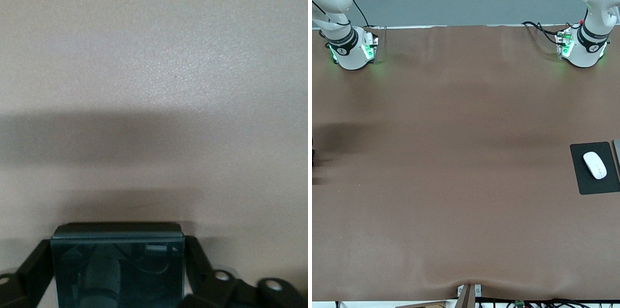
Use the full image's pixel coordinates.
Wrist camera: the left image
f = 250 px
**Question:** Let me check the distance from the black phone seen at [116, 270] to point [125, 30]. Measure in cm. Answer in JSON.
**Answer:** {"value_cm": 12.4}

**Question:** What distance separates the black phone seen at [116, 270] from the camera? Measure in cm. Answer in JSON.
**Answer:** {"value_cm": 13.1}

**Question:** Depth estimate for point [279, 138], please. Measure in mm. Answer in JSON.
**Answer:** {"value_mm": 138}

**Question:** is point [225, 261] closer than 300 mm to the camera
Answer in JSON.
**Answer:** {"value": true}

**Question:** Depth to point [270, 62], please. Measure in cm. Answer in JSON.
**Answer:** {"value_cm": 13.0}

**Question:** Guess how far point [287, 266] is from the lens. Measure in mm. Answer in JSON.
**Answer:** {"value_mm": 154}

